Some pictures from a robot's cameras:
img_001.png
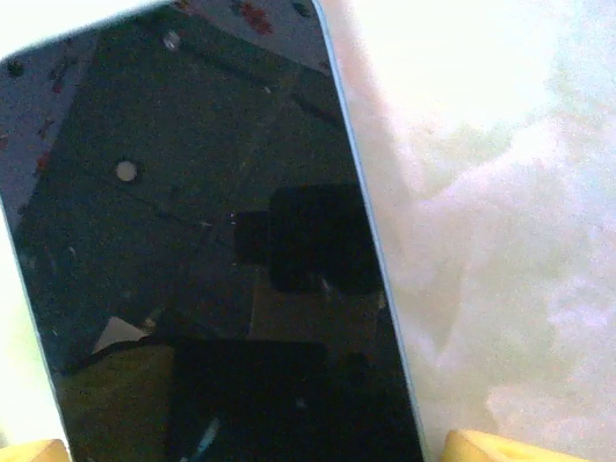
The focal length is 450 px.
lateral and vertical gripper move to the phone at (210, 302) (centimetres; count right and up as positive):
(-0.9, 3.1)
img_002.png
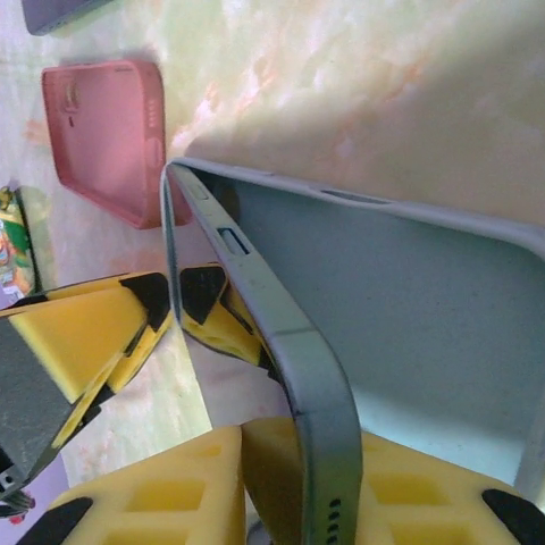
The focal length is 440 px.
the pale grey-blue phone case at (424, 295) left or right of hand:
right
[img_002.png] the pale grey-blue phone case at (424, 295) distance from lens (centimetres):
10.5
